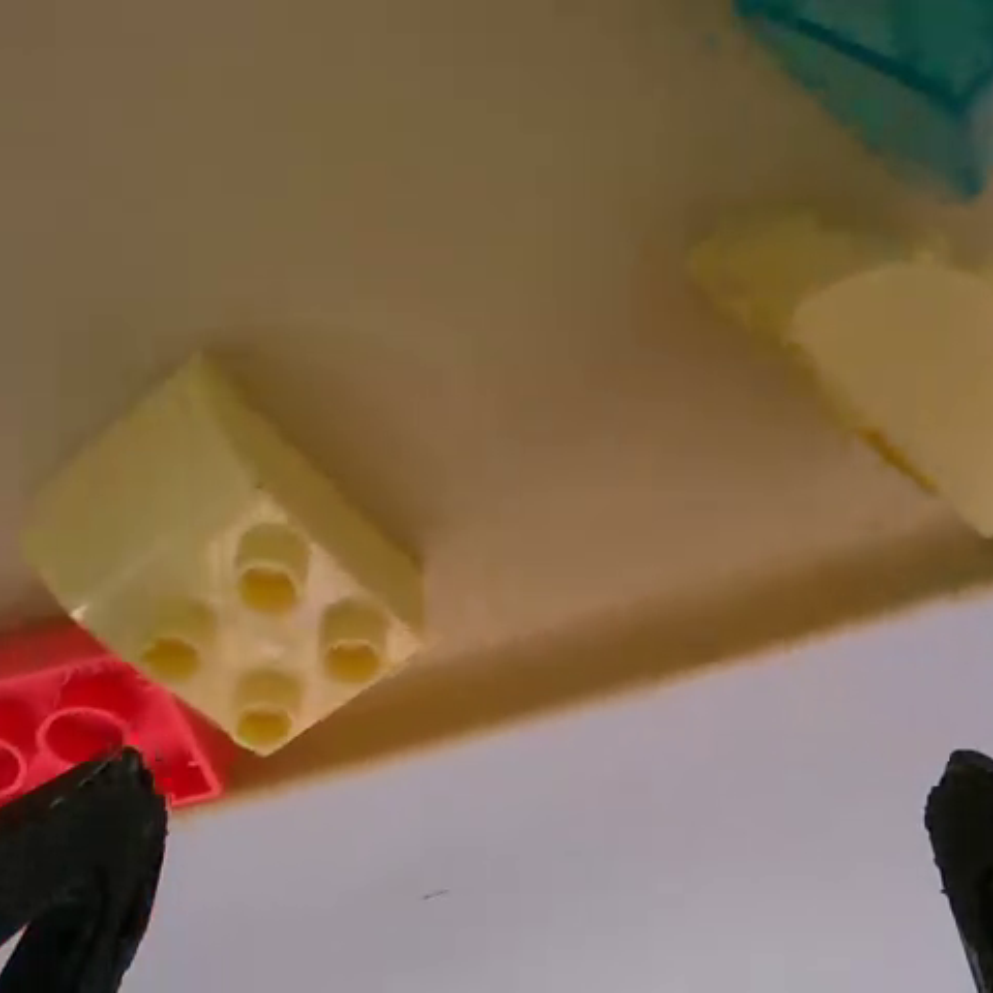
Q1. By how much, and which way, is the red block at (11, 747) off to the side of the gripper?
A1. Estimate: 8.0 cm left.

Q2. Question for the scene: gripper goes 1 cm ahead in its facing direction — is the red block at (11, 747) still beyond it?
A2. yes

